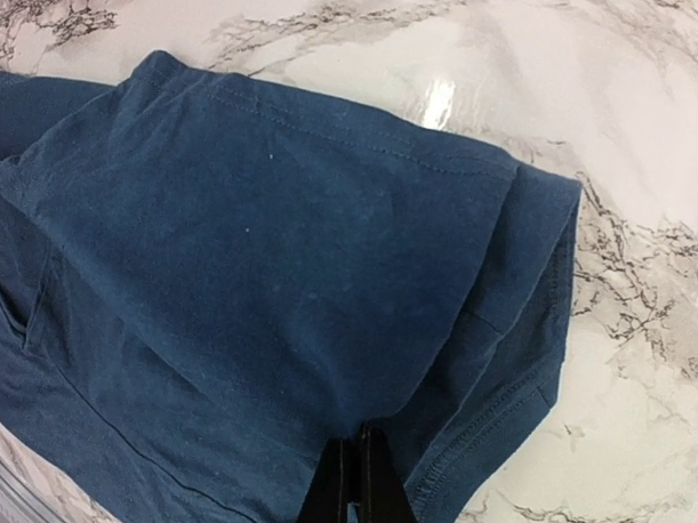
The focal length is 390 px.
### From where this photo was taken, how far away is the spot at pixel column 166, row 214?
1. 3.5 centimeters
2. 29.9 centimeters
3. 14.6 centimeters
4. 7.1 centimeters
3. 14.6 centimeters

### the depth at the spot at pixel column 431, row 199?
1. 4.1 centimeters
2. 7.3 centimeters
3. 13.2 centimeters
3. 13.2 centimeters

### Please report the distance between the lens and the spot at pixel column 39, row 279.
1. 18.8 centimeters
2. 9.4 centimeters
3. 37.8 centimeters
1. 18.8 centimeters

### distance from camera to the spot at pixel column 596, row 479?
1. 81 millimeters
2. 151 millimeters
2. 151 millimeters

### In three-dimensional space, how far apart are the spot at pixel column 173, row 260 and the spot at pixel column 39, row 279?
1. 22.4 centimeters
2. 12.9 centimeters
2. 12.9 centimeters

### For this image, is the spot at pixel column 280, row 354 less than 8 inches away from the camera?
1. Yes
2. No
1. Yes

